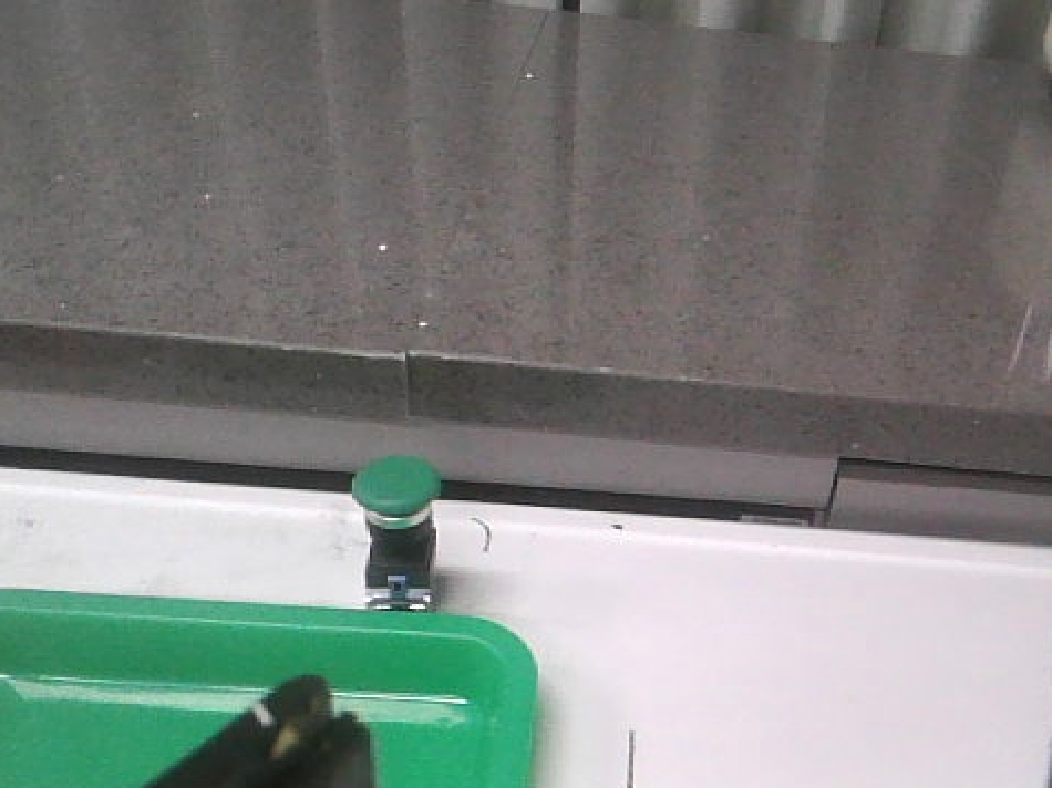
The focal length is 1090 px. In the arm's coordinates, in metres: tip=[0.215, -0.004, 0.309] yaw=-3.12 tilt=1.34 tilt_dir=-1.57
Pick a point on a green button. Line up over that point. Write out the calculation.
Green button: at (395, 485)
Where the gripper would land: below the image
Gap right in the image ≈ -0.118 m
Gap up in the image ≈ 0.315 m
Image right, in the arm's axes = (cos(yaw), sin(yaw)) = (cos(-3.12), sin(-3.12)) = (-1.000, -0.022)
Image up, in the arm's axes = (-sin(yaw), cos(yaw)) = (0.022, -1.000)
Move = gap right × image right + gap up × image up = -0.118 × (-1.000, -0.022) + 0.315 × (0.022, -1.000) = (0.125, -0.312) m
Goal = tip + move = (0.215, -0.004) + (0.125, -0.312) = (0.340, -0.316) m
Length of the move = √(0.125² + (-0.312)²) = 0.336 m
Lined up before the move (within 0.02 m)? 0.336 ≥ 0.02, so no
